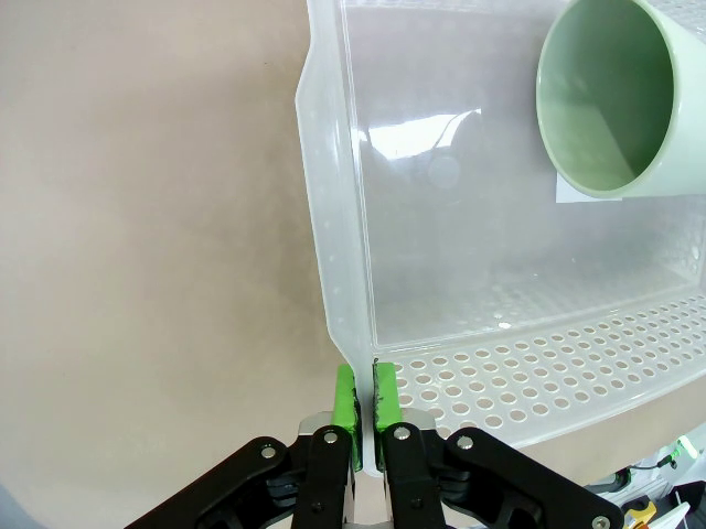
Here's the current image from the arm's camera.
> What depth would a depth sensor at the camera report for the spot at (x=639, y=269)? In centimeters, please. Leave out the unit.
21.0
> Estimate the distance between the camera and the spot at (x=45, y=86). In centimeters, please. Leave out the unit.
14.1
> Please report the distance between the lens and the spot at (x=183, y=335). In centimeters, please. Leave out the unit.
19.6
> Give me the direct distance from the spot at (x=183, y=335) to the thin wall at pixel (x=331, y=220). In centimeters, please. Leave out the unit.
13.1
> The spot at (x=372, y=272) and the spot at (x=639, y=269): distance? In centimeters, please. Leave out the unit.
17.5
